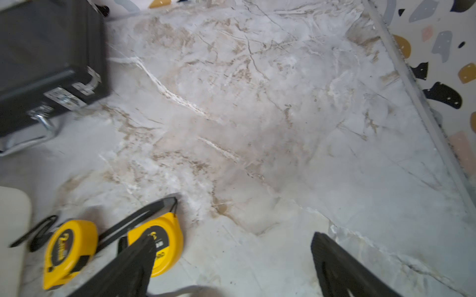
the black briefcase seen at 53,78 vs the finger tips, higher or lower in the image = higher
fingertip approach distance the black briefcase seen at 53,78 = 18 centimetres
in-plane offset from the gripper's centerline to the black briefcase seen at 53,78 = 25 centimetres left / 6 centimetres up
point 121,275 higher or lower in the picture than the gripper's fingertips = lower
